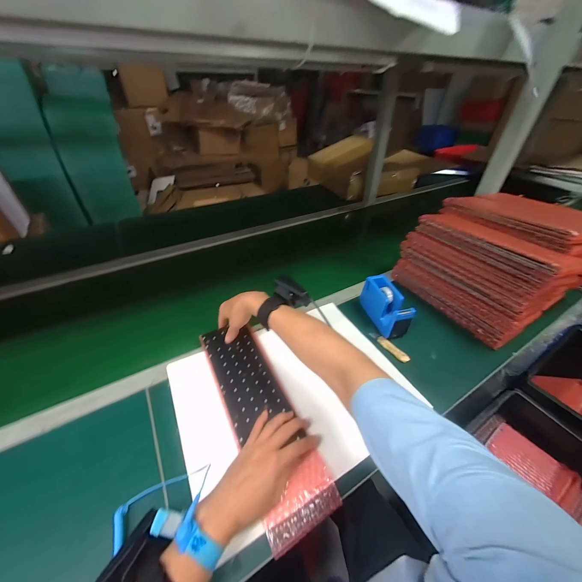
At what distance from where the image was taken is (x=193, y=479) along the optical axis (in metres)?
0.351

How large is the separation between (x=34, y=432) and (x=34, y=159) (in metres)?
2.260

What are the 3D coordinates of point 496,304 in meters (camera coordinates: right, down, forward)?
(0.416, 0.027, 0.511)

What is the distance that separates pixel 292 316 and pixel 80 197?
97.33 inches

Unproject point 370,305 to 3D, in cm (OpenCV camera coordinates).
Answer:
(18.2, 3.3, 58.0)

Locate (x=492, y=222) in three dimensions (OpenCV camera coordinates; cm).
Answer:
(46.2, -15.8, 58.0)

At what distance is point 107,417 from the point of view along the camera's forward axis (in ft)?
1.411

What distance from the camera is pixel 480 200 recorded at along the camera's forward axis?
0.678 meters

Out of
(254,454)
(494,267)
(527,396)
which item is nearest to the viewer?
(254,454)

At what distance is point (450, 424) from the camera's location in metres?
0.231

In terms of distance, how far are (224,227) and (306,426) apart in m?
1.581

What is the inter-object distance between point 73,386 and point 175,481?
17.26 inches

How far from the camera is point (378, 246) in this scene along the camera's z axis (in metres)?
1.481

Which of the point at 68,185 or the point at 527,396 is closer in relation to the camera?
the point at 527,396

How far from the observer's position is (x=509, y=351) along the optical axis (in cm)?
52.9

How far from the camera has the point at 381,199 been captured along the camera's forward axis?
4.257 ft

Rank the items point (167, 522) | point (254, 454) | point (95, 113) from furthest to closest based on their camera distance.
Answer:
1. point (95, 113)
2. point (254, 454)
3. point (167, 522)

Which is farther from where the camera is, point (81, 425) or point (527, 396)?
point (527, 396)

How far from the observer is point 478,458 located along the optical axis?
0.198m

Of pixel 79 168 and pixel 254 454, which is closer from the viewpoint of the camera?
pixel 254 454

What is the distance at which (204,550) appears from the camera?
0.850 feet

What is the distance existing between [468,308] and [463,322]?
0.038 meters

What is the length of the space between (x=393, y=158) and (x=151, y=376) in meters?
1.659
